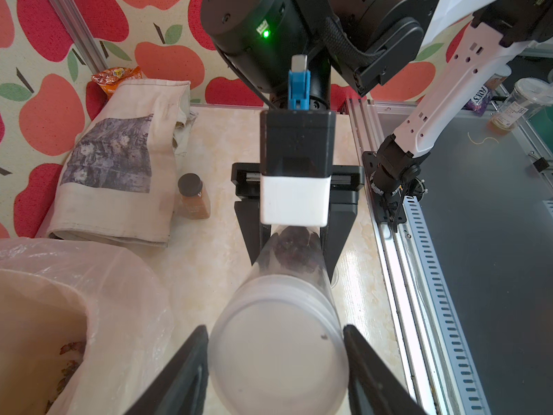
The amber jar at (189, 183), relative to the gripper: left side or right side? Left, no doubt.
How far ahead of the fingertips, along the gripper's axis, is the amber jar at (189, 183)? 34.4 centimeters more.
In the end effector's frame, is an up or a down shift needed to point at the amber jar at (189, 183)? Move down.
